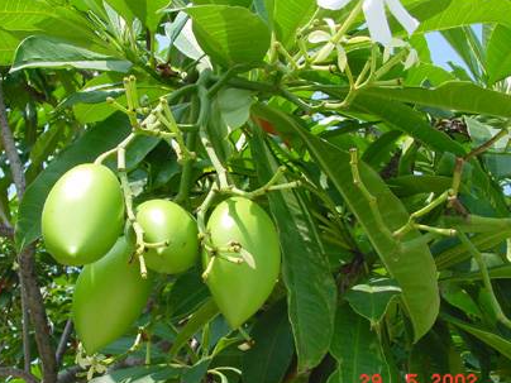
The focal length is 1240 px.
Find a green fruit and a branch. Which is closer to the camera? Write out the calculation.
Green fruit: at (256, 253), depth ≈ 82.9 cm
Branch: at (28, 261), depth ≈ 136.0 cm
Compare the depths: 82.9 < 136.0
Closer to the camera: green fruit
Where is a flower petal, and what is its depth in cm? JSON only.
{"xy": [377, 15], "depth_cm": 80.0}
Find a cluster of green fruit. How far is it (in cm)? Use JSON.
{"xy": [163, 250], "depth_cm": 81.3}
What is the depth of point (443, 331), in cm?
117.0
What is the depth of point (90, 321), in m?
0.85
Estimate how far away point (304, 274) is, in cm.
93.0
